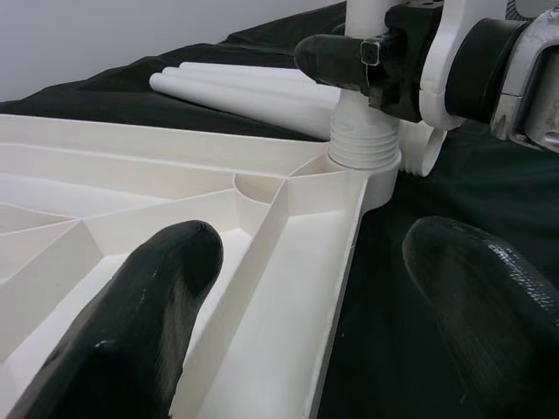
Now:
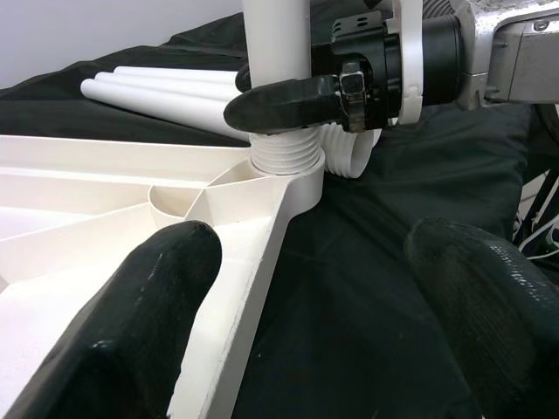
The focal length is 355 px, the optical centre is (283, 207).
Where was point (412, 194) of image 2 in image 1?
[485, 195]
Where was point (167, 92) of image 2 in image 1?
[234, 87]
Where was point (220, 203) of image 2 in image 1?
[297, 193]
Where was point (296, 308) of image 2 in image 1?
[374, 295]
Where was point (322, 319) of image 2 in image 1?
[401, 307]
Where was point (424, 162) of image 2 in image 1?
[494, 165]
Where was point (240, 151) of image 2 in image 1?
[318, 145]
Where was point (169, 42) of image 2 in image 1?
[226, 40]
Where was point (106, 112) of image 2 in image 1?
[176, 104]
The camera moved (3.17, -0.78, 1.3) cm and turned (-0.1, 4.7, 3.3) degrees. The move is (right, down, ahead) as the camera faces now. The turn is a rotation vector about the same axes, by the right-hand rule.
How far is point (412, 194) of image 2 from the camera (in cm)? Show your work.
Same point in image 1: (485, 195)
Lens distortion: small
With the camera's turn undone = (485, 195) rotated by (0.1, -4.7, -3.3) degrees = (447, 185)
Parallax in x = 447 - 412 = 35 px
Pixels from centre = 447 - 283 = 164 px
Depth = (focal length × move right - pixels from centre × move ahead) / parallax = (355 × 3.17 - 164 × 1.3) / 35 = (1125.35 - 213.2) / 35 = 912.15 / 35 = 26.1 cm
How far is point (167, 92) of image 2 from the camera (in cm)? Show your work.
Same point in image 1: (234, 87)
Lens distortion: small
With the camera's turn undone = (234, 87) rotated by (0.1, -4.7, -3.3) degrees = (197, 88)
Parallax in x = 197 - 167 = 30 px
Pixels from centre = 197 - 283 = -86 px
Depth = (focal length × move right - pixels from centre × move ahead) / parallax = (355 × 3.17 - (-86) × 1.3) / 30 = (1125.35 - (-111.8)) / 30 = 1237.15 / 30 = 41.2 cm
